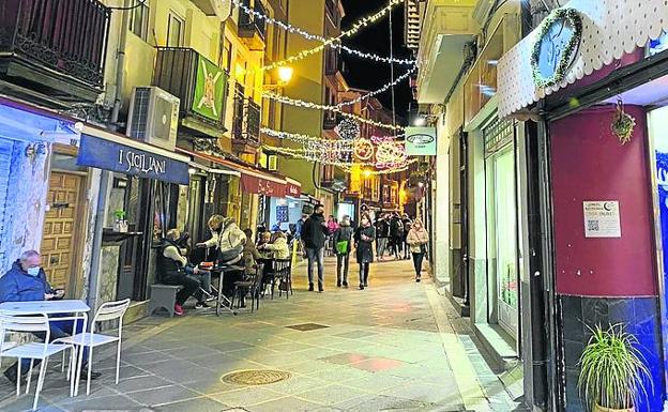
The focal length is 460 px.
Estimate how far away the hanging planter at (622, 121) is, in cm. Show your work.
Opposite edges: (619, 98), (624, 144)
True size ≈ 35.7 cm
Size in pixels = √((624 − 619)² + (144 − 98)²) = 46 px
Depth = focal length × true size / size in pixels = 460 × 35.7 / 46 = 357.0 cm
